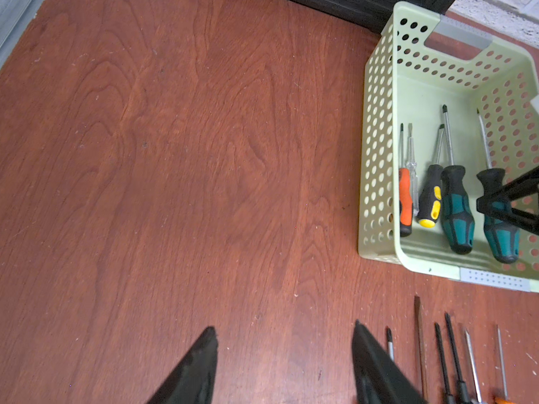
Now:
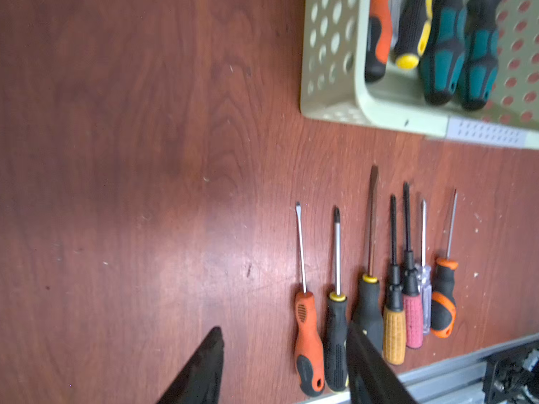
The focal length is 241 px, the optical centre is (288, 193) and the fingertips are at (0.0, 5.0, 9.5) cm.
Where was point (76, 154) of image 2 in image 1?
[228, 273]
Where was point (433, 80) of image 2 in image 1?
[455, 237]
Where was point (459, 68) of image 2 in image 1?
[475, 230]
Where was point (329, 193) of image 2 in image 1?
[381, 315]
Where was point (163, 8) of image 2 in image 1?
[284, 198]
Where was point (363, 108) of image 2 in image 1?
[398, 255]
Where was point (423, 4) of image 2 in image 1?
[432, 191]
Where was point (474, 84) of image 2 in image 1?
[503, 242]
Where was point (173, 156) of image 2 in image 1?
[279, 277]
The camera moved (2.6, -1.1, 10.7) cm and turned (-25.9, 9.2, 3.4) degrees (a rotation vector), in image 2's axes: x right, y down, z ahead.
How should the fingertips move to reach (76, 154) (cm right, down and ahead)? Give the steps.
In image 1: (228, 273)
Lens distortion: small
Without the rotation = (228, 273) rotated by (25.9, -9.2, -3.4) degrees = (190, 167)
Disparity in x = 190 − 76 = 114 px
Pixels from centre = 190 − 288 = -98 px
Depth = (focal length × move right − pixels from centre × move ahead) ÷ disparity = (241 × 2.6 − (-98) × 10.7) ÷ 114 = (626.6 − (-1048.6)) ÷ 114 = 1675.2 ÷ 114 = 14.7 cm
Right of the camera ≈ -12.9 cm
Down from the camera ≈ -2.2 cm
From the fingertips = (right, down, depth) − fingertips = (-12.9, -2.2, 14.7) − (0.0, 5.0, 9.5) = (-12.9, -7.2, 5.2) cm
Between the fingers? no
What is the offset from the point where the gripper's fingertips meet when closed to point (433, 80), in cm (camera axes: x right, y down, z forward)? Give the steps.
In image 1: (455, 237)
Lens distortion: small, but non-square pixels can throw off triangulation
Depth by eye ≈ 21.0 cm
Right of the camera ≈ 12.6 cm
Down from the camera ≈ -9.2 cm
From the fingertips = (right, down, depth) − fingertips = (12.6, -9.2, 21.0) − (0.0, 5.0, 9.5) = (12.6, -14.2, 11.5) cm
Between the fingers? no
